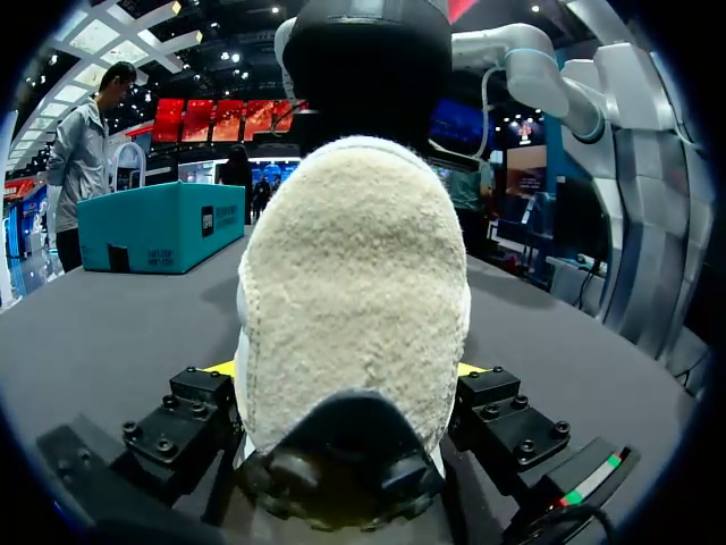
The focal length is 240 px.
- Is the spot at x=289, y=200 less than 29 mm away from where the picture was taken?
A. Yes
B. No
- B. No
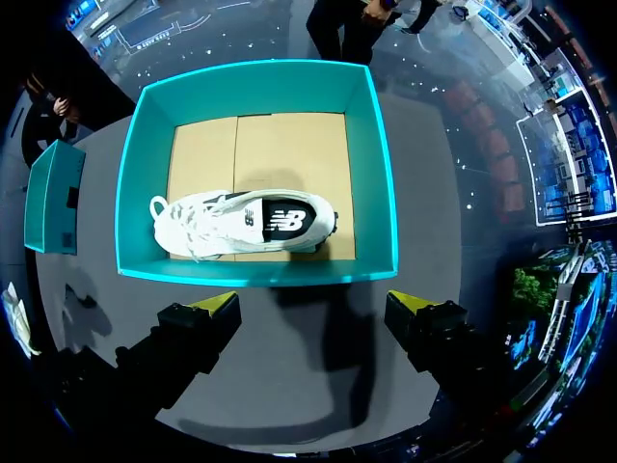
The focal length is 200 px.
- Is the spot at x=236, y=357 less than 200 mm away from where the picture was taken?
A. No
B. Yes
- A. No
